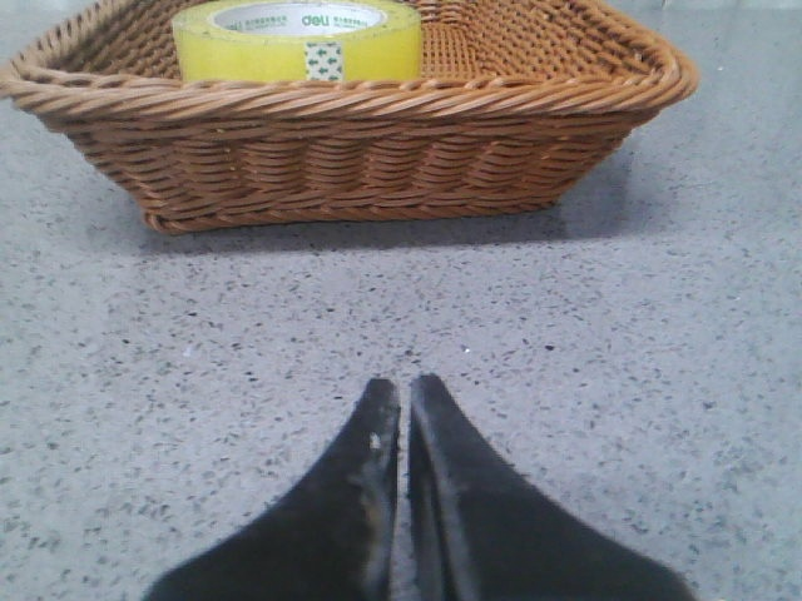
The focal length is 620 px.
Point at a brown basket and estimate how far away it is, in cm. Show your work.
Pixel: (533, 88)
Opposite edges: (38, 116), (654, 116)
Size in pixels = 654 − 38 = 616 px
Physical size ≈ 19.6 cm
Distance = focal length × physical size ÷ size in pixels = 620 × 19.6 ÷ 616 = 19.7 cm
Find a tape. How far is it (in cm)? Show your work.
Pixel: (268, 40)
Opposite edges: (176, 40), (420, 40)
Size in pixels = 420 − 176 = 244 px
Physical size ≈ 10.3 cm
Distance = focal length × physical size ÷ size in pixels = 620 × 10.3 ÷ 244 = 26.2 cm
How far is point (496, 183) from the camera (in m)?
0.238
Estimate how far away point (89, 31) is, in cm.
24.9
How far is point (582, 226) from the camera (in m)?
0.257
